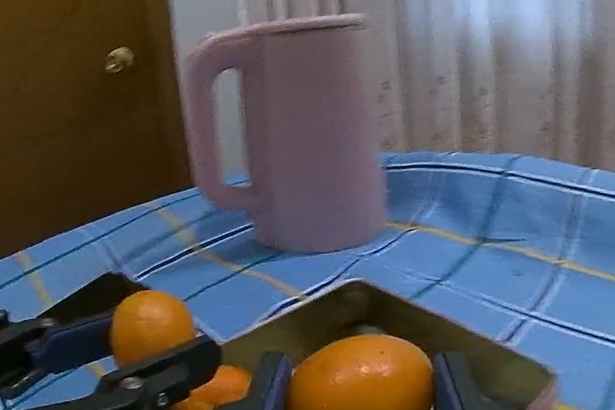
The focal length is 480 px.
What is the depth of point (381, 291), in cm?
28.9
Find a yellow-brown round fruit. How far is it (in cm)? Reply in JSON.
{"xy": [362, 391], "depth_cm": 10.6}
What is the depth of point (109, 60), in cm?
90.5
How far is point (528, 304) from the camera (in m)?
0.34
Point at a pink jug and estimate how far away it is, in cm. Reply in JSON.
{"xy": [315, 192], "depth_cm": 42.6}
